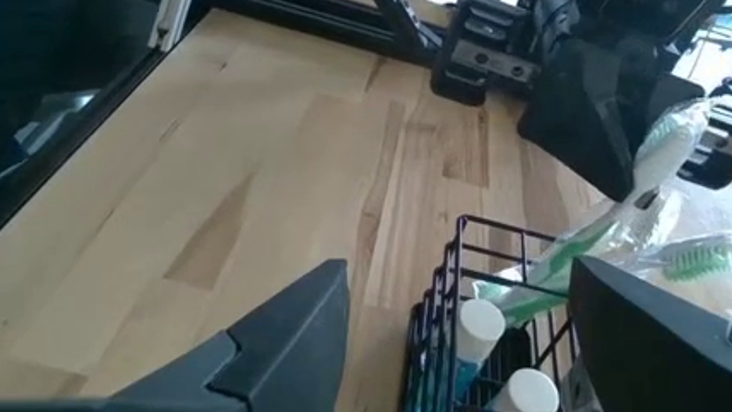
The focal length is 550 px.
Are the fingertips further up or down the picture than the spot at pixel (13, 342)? up
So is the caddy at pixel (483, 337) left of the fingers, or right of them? right
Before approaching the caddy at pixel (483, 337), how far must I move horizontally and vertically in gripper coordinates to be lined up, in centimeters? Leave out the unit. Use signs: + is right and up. [1.9, -9.6]
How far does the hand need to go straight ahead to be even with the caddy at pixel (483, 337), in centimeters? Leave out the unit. 11.0
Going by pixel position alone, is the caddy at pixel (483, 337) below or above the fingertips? below
